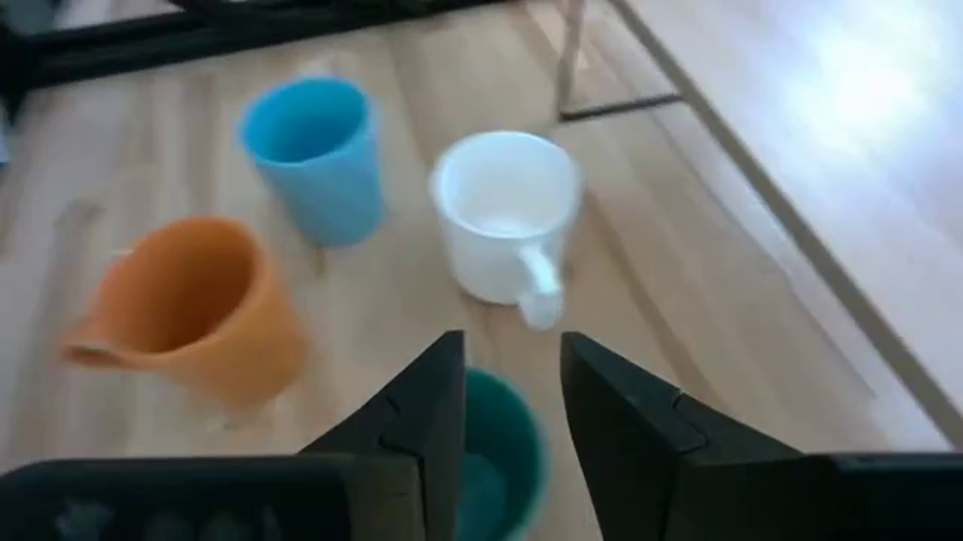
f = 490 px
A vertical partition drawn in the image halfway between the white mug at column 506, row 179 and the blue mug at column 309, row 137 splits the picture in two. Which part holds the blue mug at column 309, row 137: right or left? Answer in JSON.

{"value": "left"}

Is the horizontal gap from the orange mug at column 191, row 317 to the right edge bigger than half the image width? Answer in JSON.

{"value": "yes"}

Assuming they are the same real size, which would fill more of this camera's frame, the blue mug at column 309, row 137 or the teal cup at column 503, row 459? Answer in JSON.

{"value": "the teal cup"}

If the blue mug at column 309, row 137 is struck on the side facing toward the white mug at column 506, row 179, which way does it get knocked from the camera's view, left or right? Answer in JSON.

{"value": "left"}

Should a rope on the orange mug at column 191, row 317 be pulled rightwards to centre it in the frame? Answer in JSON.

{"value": "yes"}

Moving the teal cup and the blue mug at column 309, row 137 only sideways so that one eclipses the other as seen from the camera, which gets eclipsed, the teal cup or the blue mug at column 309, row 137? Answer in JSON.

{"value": "the blue mug"}

